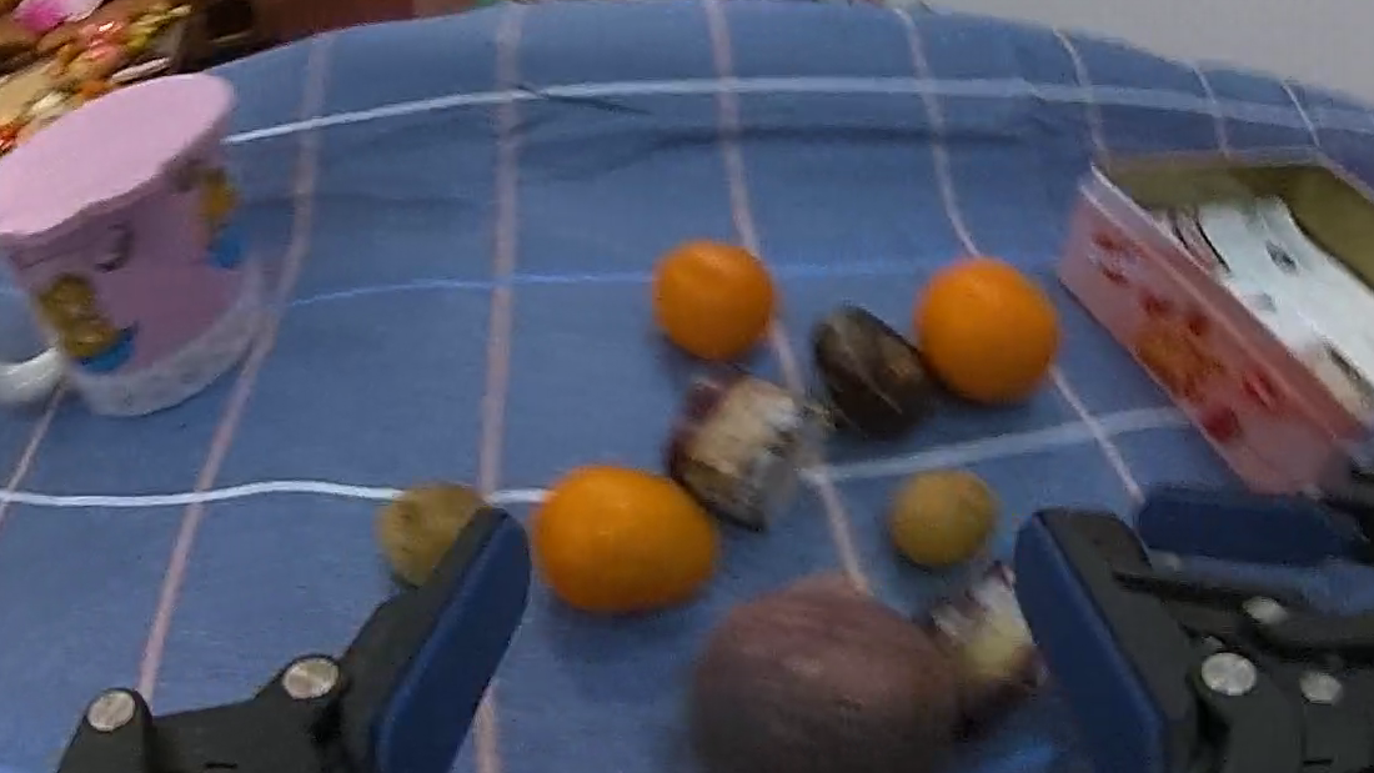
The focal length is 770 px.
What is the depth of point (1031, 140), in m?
0.334
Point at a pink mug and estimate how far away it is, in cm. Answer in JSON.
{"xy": [164, 326], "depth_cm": 18.2}
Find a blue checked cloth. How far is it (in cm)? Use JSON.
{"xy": [469, 191], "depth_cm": 28.3}
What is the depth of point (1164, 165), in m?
0.294
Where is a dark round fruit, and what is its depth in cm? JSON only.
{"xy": [878, 382], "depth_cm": 20.7}
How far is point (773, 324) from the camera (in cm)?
25.7
